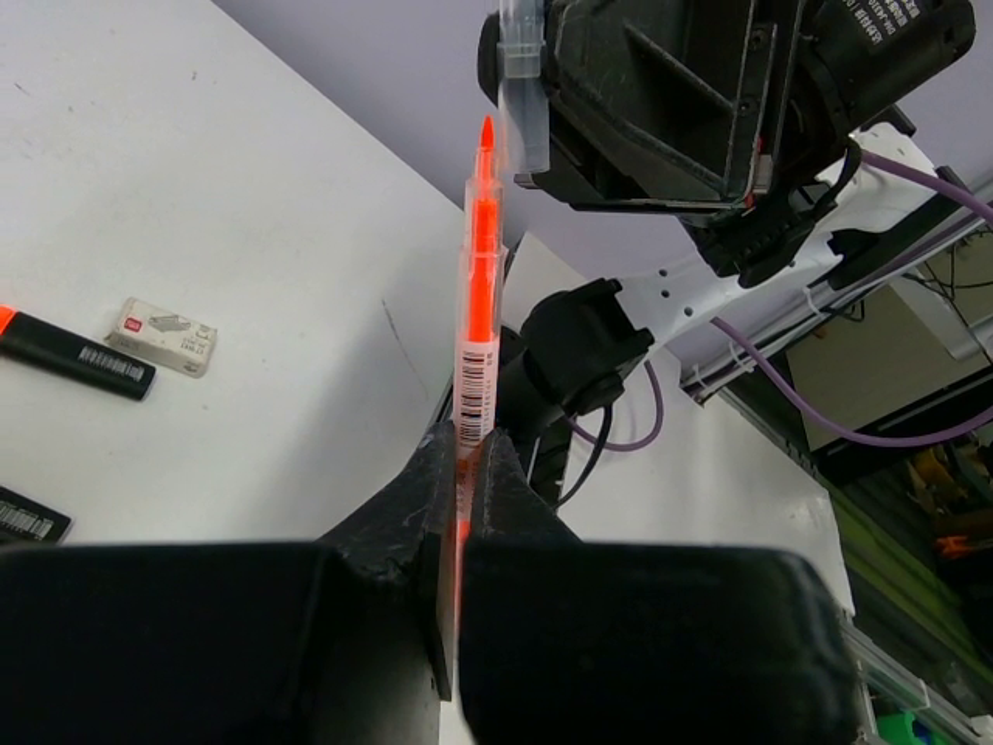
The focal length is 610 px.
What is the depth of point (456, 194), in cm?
72.8
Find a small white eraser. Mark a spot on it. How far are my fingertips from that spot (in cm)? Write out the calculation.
Where the fingertips would meet: at (471, 446), depth ≈ 14.9 cm
Small white eraser: at (163, 336), depth ≈ 36.5 cm
Ahead = object depth − fingertip depth = 36.5 − 14.9 = 21.6 cm
Right of the fingertips ≈ -19.5 cm
Down from the fingertips ≈ -4.2 cm
Distance = √(ahead² + right² + down²) = √(21.6² + (-19.5)² + (-4.2)²) = 29.4 cm
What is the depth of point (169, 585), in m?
0.033
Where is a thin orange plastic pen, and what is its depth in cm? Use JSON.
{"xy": [478, 297], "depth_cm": 12.9}
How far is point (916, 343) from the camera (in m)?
2.879
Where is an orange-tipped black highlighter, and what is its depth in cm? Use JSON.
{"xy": [70, 354], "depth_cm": 32.9}
